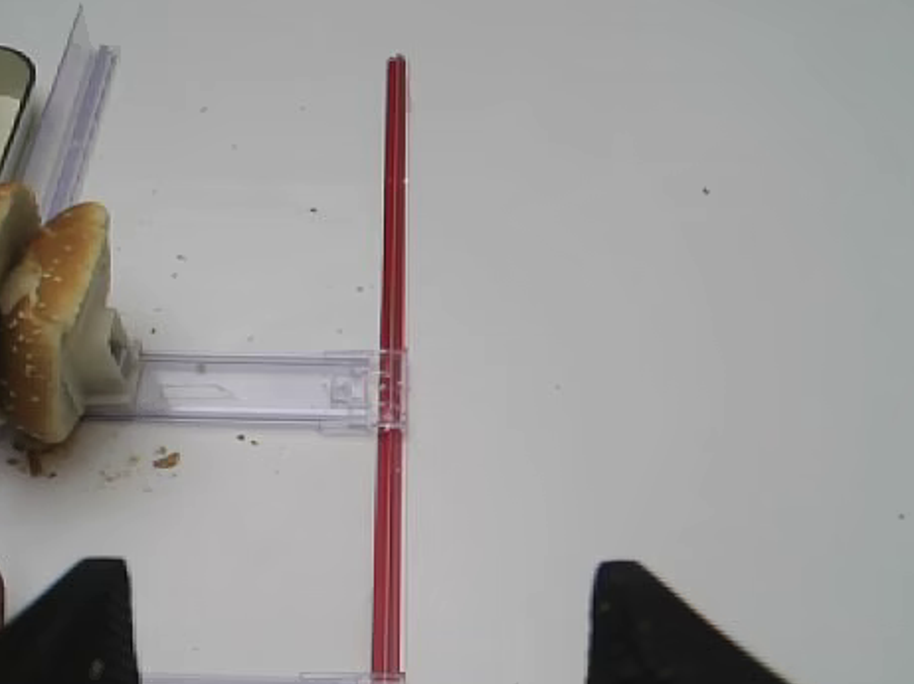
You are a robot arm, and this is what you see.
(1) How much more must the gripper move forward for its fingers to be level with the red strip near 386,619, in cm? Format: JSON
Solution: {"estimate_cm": 19.3}
